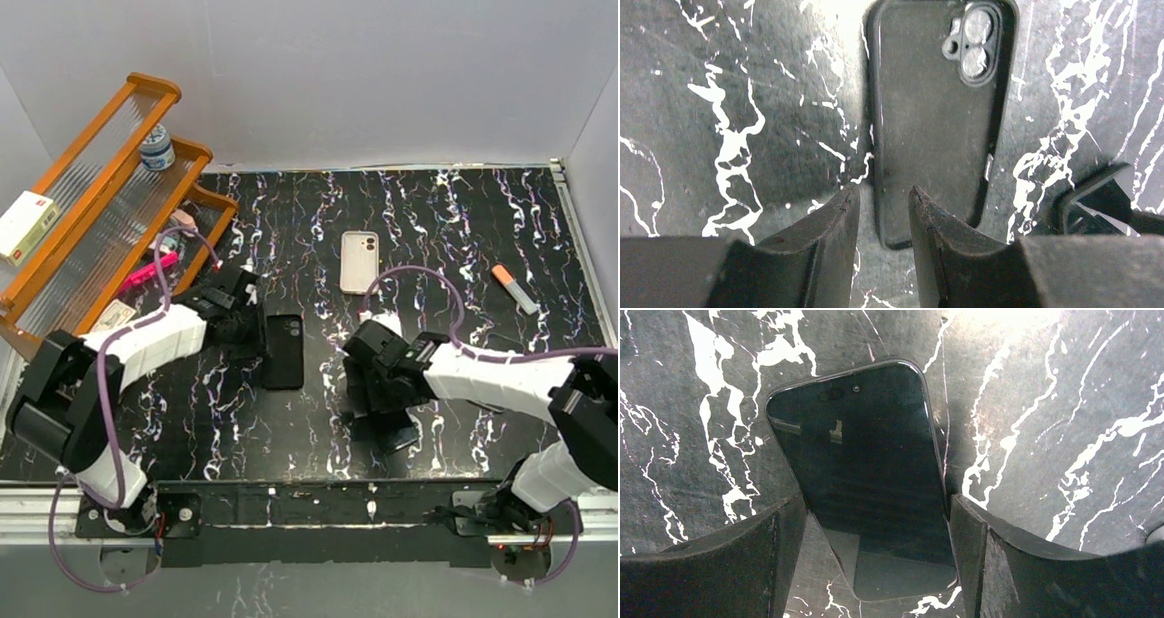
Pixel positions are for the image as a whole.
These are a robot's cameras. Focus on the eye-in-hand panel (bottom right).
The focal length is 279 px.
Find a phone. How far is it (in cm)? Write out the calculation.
Position in the image: (867, 484)
Edges: (806, 502), (941, 469)
Size in pixels = √((941 - 806)² + (502 - 469)²) = 139 px
Physical size ≈ 7.1 cm
Depth = focal length × physical size / size in pixels = 279 × 7.1 / 139 = 14.3 cm
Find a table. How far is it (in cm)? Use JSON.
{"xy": [1030, 438], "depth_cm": 13.4}
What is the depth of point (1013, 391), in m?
0.123
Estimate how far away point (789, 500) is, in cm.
12.8
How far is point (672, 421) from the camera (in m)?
0.133
